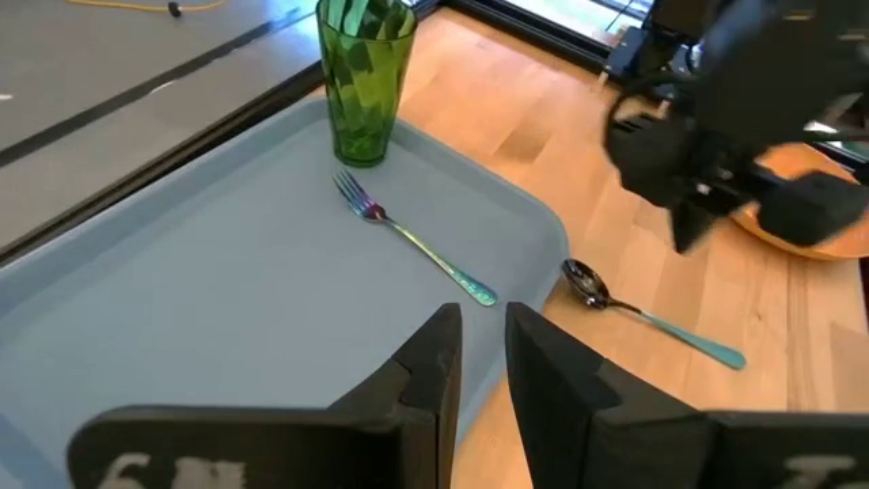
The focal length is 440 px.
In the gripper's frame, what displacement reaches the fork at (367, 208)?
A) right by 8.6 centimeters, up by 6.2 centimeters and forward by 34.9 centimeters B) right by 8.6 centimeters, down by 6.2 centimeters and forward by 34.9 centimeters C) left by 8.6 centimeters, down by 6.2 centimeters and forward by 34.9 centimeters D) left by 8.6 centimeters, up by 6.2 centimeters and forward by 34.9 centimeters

C

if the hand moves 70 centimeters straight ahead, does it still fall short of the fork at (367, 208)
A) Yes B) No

B

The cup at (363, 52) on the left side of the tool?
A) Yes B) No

A

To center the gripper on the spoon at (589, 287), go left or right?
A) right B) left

A

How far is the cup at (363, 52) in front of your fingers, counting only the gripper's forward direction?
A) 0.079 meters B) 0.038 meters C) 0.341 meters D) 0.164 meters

C

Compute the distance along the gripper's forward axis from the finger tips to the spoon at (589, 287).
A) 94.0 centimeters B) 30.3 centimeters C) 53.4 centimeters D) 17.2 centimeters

B

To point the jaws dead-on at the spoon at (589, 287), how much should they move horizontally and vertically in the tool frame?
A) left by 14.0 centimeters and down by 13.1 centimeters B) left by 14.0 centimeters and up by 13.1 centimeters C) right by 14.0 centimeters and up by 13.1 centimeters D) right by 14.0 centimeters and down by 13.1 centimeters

D

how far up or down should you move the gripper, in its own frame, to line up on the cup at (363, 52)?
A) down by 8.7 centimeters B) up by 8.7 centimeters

B

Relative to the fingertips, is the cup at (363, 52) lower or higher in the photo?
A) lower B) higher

B

